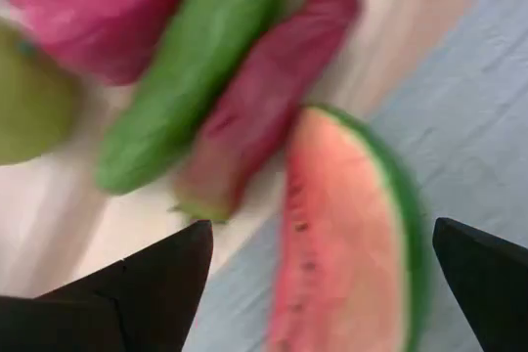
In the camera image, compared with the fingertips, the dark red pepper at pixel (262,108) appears higher.
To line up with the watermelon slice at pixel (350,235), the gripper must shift right.
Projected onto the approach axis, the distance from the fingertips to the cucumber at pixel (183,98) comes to 4.7 cm.
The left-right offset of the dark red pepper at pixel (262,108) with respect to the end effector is 2.3 cm left.
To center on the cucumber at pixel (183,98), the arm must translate left.
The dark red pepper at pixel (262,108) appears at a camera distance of 13.1 cm.
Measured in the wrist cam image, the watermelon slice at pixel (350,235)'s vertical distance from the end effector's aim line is 0.4 cm down.
